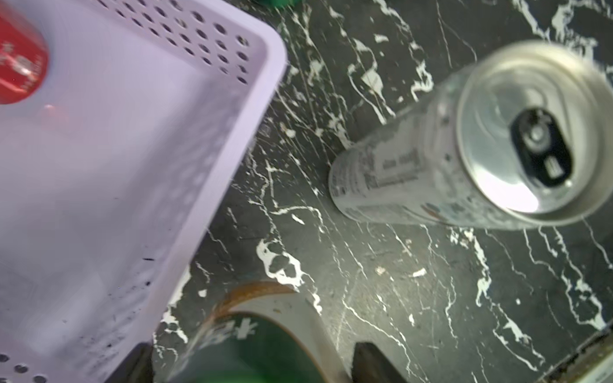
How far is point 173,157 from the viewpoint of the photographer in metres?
0.217

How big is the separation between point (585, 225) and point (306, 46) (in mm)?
263

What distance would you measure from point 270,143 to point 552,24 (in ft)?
0.853

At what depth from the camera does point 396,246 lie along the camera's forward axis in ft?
0.817

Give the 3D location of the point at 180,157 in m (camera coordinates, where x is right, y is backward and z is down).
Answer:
(-0.100, -0.218, -0.025)

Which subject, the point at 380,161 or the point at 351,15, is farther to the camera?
the point at 351,15

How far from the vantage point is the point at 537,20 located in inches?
11.37

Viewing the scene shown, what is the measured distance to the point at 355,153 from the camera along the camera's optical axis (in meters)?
0.185

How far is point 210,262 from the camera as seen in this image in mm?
219

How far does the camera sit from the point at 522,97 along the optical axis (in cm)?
10.7

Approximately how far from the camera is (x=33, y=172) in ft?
0.643

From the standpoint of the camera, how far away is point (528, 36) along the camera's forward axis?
0.938 feet

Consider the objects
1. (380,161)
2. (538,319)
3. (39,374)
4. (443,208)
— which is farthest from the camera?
(538,319)

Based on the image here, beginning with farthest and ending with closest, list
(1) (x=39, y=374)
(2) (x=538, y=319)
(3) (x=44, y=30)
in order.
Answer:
(2) (x=538, y=319) → (3) (x=44, y=30) → (1) (x=39, y=374)

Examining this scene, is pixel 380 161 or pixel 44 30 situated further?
pixel 44 30

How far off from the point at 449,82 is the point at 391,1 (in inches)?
7.48

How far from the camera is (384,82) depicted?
0.258 m

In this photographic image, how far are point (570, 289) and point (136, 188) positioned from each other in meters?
0.350

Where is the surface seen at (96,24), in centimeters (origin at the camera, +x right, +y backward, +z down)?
(-16.9, -21.2, -12.6)

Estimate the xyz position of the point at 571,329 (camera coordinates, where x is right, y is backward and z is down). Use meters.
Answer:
(0.203, -0.271, 0.101)

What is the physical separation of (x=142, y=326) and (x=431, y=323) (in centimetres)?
21.2

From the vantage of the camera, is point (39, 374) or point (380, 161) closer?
point (380, 161)

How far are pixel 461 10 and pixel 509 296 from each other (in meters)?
0.223
